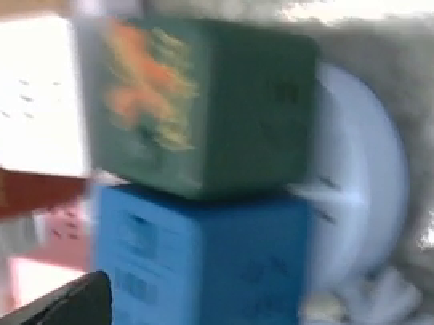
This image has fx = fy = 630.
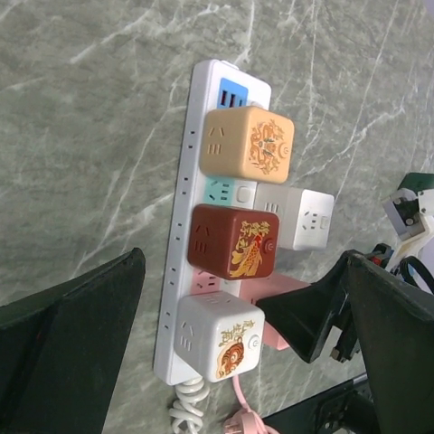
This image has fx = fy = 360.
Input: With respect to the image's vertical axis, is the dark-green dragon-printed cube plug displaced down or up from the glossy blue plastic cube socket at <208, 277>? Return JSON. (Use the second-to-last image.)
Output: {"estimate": "up"}
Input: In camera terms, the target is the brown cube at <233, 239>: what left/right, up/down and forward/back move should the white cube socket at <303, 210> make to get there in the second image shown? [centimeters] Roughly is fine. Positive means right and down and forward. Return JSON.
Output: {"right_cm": -6, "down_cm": 2, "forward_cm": -6}
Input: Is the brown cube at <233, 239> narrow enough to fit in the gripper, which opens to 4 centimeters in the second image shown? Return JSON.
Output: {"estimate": false}
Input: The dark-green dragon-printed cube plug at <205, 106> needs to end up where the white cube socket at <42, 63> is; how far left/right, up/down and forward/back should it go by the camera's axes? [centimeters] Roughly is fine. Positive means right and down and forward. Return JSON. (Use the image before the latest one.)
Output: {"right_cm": -7, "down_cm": -2, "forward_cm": 4}
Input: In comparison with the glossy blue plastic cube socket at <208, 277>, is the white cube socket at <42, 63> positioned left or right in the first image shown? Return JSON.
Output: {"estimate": "left"}
